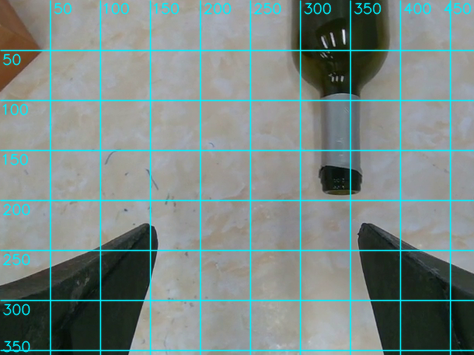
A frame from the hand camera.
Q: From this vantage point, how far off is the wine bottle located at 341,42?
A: 23.3 cm.
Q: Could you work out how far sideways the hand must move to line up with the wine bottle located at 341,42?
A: 5.6 cm right.
